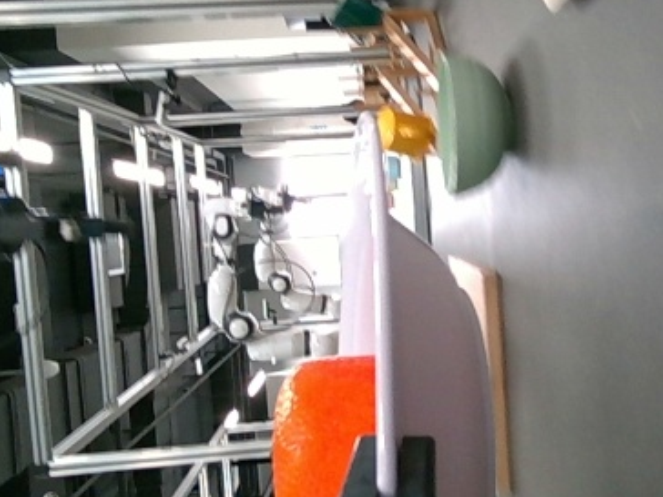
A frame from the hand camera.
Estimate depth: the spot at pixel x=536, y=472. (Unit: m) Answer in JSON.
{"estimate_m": 0.602}
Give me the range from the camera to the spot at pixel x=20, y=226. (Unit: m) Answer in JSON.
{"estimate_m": 0.834}
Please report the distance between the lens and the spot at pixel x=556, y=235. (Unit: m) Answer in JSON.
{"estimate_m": 0.477}
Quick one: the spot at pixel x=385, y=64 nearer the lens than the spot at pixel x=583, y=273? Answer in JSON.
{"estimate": false}
